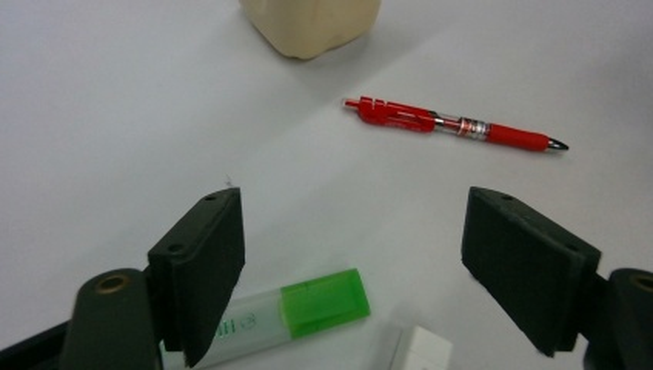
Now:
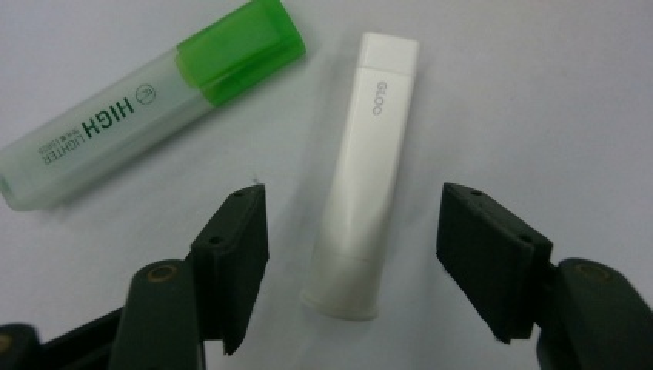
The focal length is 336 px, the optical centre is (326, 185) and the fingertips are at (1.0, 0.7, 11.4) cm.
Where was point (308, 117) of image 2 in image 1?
[357, 366]
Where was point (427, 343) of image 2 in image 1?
out of view
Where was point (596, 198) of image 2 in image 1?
out of view
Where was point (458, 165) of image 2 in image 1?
out of view
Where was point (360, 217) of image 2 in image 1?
out of view
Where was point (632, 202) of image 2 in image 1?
out of view
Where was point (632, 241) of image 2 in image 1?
out of view
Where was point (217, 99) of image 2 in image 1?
[298, 337]
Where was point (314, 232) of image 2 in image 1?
out of view
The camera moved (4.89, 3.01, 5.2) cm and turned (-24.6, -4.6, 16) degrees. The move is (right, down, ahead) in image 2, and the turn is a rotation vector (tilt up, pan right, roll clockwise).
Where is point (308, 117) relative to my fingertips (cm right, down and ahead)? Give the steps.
Match in image 1: (357, 366)
Lens distortion: small
Corrected for the turn = (357, 366) rotated by (24.6, 4.6, -16) degrees = (405, 193)
Parallax in x = 405 - 308 = 97 px
Pixels from centre = 405 - 326 = 79 px
Depth = (focal length * move right - pixels from centre * move ahead) / parallax = (336 * 4.89 - 79 * 5.2) / 97 = (1643.04 - 410.8) / 97 = 1232.24 / 97 = 12.7 cm
Right of the camera = (x - centre x) * depth / focal length = (308 - 326) * 12.7 / 336 = -0.7 cm
Down from the camera = (y - centre y) * depth / focal length = (117 - 185) * 12.7 / 336 = -2.6 cm
Offset = (right, down, depth) - fingertips = (-0.7, -2.6, 12.7) - (1.0, 0.7, 11.4) = (-1.7, -3.3, 1.3) cm
Between the fingers? no
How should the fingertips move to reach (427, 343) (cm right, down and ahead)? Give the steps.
Match in image 1: out of view, so can't triangulate
Depth: about 12.3 cm
Right of the camera = (x - centre x) * depth / focal length = (427 - 326) * 12.3 / 336 = 3.7 cm
Down from the camera = (y - centre y) * depth / focal length = (343 - 185) * 12.3 / 336 = 5.8 cm
Offset = (right, down, depth) - fingertips = (3.7, 5.8, 12.3) - (1.0, 0.7, 11.4) = (2.7, 5.1, 0.9) cm
Between the fingers? no
